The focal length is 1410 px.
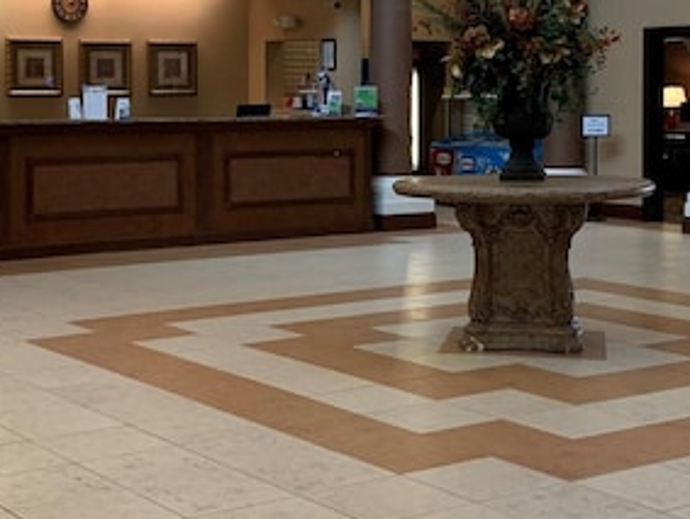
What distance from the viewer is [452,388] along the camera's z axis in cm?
592

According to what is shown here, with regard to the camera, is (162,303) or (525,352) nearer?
(525,352)

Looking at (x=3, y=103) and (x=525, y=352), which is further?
(x=3, y=103)

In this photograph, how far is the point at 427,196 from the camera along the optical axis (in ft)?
21.2

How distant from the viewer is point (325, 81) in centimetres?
1259

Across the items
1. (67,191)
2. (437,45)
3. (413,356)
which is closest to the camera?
(413,356)

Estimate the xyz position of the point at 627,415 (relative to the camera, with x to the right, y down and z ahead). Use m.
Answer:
(1.09, 0.60, 5.46)

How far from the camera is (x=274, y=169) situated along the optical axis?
11.7 m

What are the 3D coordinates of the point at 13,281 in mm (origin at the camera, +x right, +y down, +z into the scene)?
(-2152, 136, 9304)

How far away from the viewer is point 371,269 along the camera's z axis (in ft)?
32.2

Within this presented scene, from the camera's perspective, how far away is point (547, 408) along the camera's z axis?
18.3 ft

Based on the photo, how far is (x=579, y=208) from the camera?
6.38 meters

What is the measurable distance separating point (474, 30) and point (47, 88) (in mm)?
6981

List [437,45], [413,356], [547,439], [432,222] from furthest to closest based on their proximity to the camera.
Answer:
1. [437,45]
2. [432,222]
3. [413,356]
4. [547,439]

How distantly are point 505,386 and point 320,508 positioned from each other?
1781mm

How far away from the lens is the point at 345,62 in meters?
12.8

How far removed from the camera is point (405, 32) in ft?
40.7

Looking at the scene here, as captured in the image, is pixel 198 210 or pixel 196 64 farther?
pixel 196 64

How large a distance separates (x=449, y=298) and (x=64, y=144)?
364 cm

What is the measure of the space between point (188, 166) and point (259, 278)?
7.01 feet

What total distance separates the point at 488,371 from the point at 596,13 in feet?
27.7

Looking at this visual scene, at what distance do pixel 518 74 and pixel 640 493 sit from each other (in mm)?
2585

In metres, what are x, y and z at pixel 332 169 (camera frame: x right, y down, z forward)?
(-0.10, -0.77, 12.07)
